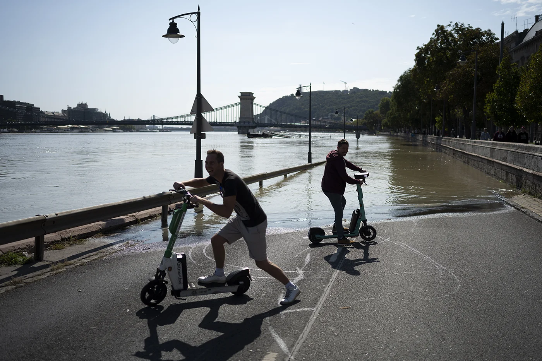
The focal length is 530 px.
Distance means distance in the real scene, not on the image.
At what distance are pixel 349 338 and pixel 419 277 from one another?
7.42 ft

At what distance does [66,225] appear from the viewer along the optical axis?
781 centimetres

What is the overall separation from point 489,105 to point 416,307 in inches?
1501

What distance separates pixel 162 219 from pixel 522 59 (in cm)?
6873

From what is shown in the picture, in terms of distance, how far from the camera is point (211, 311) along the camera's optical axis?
200 inches

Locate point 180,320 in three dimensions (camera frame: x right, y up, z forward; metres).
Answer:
(-0.82, -1.26, 4.80)

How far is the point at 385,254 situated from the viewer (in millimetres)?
7629

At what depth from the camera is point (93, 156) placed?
179ft

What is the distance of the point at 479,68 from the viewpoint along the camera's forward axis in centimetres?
4953

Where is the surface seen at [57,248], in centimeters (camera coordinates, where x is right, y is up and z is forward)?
(-316, -101, 791)

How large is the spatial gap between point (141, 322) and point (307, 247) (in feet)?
12.6

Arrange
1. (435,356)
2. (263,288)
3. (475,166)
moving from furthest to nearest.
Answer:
1. (475,166)
2. (263,288)
3. (435,356)

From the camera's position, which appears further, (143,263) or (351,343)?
(143,263)

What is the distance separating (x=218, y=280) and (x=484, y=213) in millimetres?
8372

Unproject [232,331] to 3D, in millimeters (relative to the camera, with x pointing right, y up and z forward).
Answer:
(-322, -1276, 4504)

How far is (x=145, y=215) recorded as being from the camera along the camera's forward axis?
1129 centimetres

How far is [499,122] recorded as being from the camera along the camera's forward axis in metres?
39.9

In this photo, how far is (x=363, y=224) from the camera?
8.80m

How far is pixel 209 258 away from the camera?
7.27 metres

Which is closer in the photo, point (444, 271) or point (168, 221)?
point (444, 271)

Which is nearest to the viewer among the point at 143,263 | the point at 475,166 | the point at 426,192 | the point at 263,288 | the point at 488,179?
the point at 263,288

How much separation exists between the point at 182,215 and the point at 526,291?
12.1 ft

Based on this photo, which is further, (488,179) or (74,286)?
(488,179)
